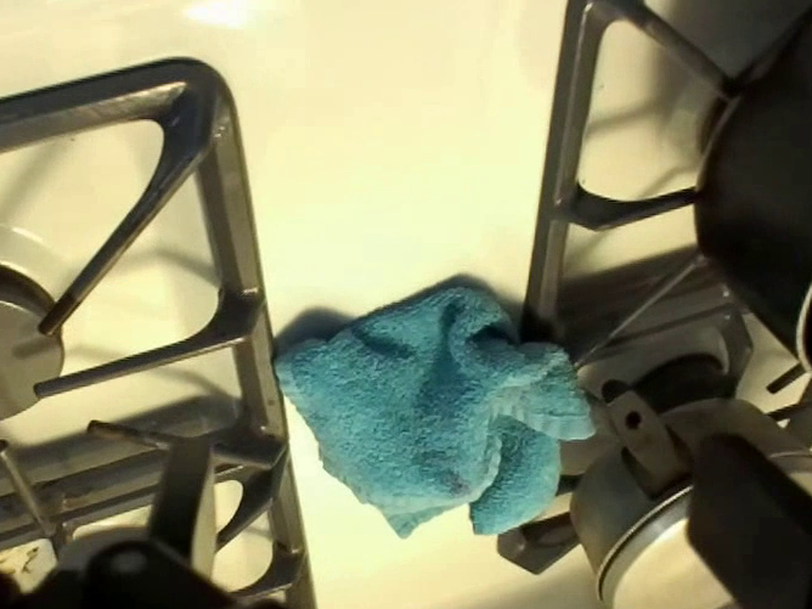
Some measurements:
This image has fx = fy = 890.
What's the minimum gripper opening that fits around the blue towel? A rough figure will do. about 0.14m
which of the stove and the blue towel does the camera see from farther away the blue towel
